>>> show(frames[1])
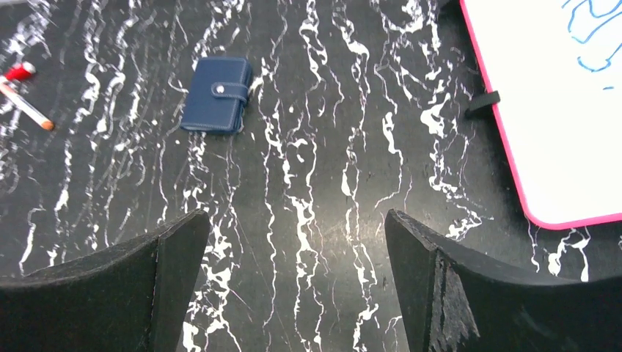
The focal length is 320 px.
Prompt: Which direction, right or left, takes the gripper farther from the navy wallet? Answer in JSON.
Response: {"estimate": "right"}

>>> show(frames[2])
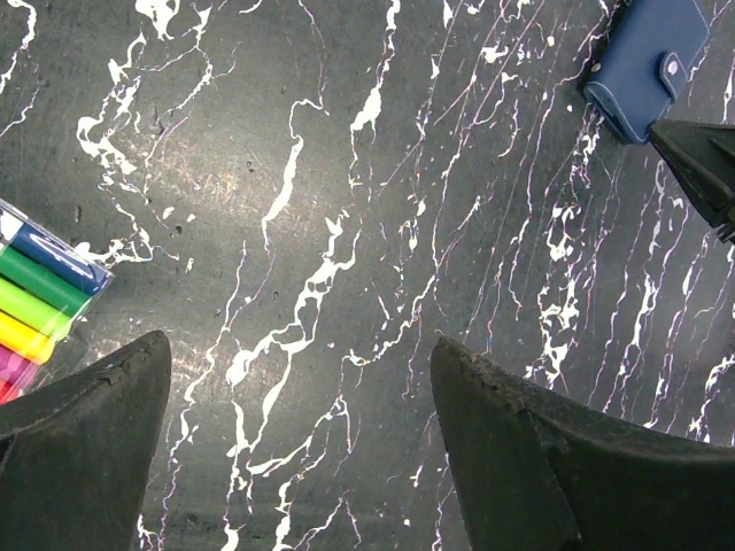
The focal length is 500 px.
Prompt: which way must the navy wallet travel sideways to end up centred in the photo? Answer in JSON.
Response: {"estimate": "left"}

